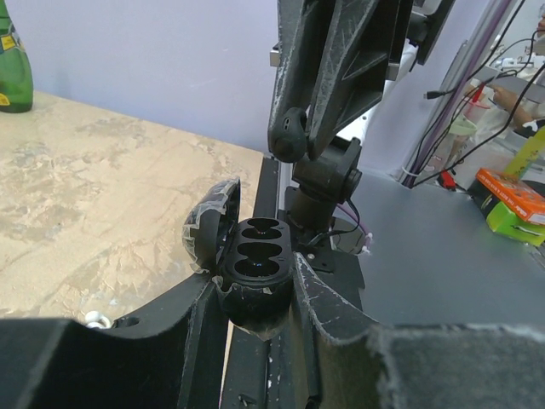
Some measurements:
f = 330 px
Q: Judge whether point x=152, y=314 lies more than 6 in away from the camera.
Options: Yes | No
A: No
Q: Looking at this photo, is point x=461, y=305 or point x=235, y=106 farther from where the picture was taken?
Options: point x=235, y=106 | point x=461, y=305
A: point x=235, y=106
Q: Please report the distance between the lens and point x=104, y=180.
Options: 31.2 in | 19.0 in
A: 19.0 in
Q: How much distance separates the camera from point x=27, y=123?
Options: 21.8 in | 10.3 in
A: 21.8 in
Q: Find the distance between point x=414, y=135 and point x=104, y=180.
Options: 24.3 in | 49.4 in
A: 24.3 in
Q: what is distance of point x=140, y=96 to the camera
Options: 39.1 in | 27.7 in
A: 27.7 in
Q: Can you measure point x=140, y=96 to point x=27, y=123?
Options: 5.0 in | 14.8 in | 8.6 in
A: 8.6 in
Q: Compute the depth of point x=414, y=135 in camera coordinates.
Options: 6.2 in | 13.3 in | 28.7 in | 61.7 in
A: 28.7 in
